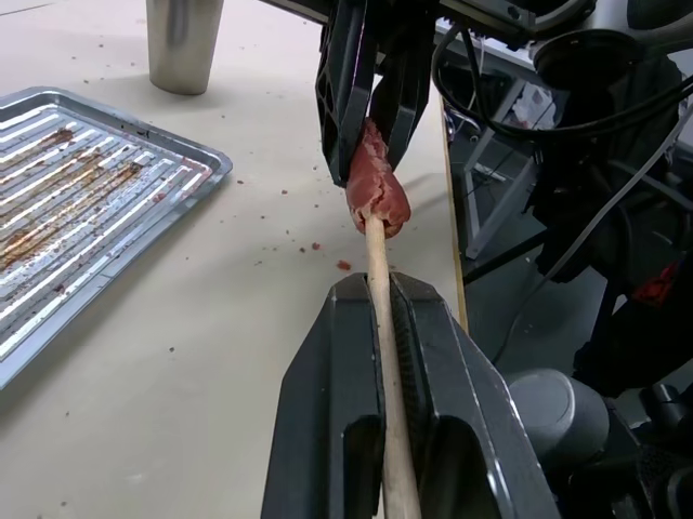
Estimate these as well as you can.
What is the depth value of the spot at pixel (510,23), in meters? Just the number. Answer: 0.152
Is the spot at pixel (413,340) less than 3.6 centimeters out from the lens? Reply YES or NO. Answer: NO
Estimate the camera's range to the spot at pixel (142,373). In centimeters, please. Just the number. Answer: 17.7
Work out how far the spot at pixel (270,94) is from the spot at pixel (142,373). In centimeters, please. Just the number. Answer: 30.2
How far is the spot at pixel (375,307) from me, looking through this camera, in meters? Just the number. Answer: 0.088
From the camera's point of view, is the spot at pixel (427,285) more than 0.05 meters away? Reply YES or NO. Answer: YES
